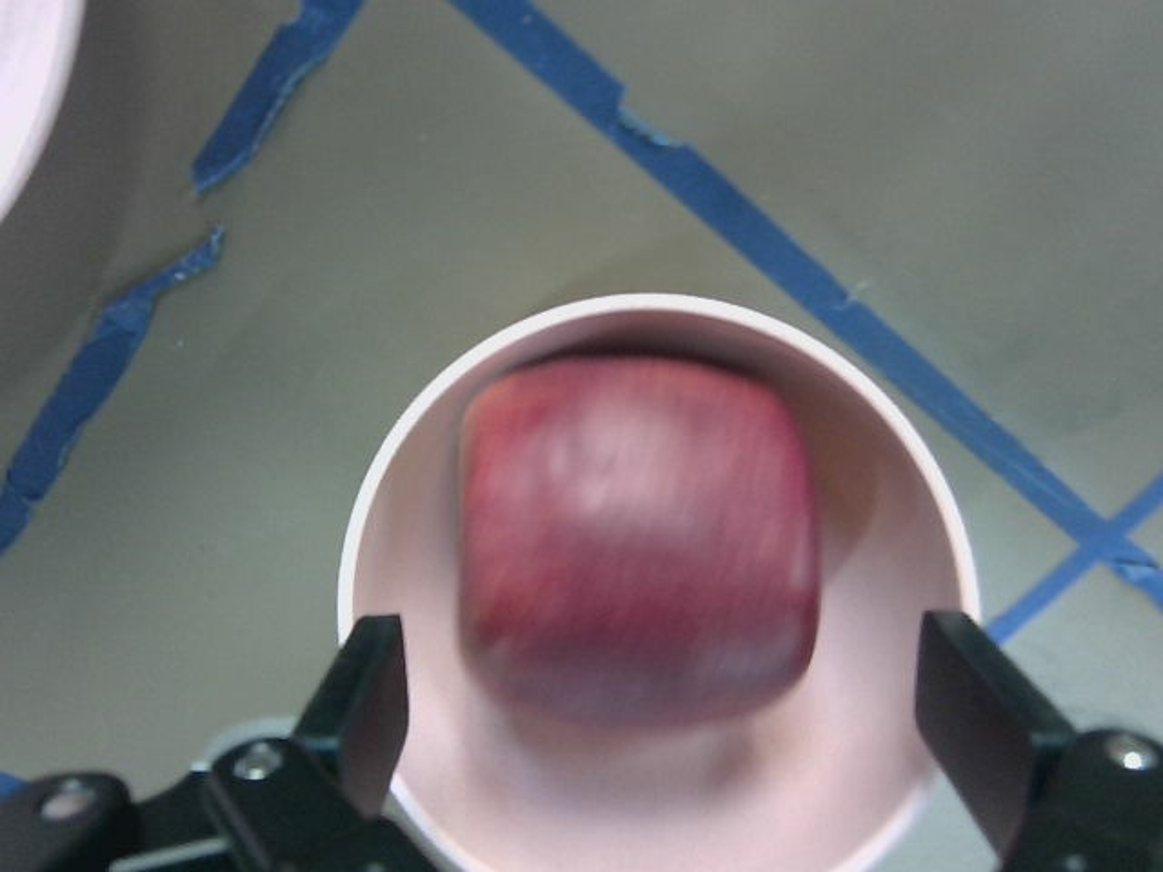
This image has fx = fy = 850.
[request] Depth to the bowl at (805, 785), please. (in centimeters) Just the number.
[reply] 18.0
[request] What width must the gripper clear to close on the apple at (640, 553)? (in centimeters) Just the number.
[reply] 6.6
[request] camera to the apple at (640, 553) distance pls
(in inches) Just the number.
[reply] 5.9
